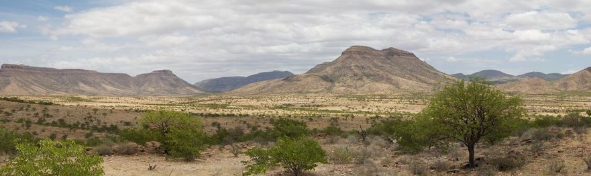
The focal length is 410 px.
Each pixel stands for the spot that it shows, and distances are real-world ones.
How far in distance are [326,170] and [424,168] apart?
197 inches

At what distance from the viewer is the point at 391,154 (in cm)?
2418

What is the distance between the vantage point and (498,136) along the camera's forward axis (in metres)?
17.9

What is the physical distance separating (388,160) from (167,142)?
13245mm

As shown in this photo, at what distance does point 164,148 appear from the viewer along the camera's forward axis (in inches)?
1016

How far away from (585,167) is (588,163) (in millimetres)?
432

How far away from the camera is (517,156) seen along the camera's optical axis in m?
18.7

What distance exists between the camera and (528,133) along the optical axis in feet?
81.9

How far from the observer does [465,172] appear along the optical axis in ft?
56.0

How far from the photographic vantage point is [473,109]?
1768 centimetres

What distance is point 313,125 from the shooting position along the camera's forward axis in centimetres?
5090

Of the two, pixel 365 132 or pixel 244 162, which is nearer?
pixel 244 162

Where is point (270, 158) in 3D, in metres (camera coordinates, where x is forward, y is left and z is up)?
(20.64, 1.23, -3.48)

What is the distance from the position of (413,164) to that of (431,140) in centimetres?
240

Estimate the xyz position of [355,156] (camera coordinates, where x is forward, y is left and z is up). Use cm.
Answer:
(2312, -342, -387)

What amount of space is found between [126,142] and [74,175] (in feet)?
63.3

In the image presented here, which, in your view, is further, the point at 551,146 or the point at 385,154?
the point at 385,154

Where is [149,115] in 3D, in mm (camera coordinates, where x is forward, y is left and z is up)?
(26414, 9061, -1694)

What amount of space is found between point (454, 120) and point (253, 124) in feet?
114

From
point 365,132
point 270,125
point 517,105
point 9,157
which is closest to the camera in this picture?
point 517,105

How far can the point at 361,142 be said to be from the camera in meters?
30.8

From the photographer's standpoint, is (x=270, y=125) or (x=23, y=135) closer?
(x=23, y=135)

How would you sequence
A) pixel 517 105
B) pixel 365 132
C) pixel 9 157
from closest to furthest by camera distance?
1. pixel 517 105
2. pixel 9 157
3. pixel 365 132
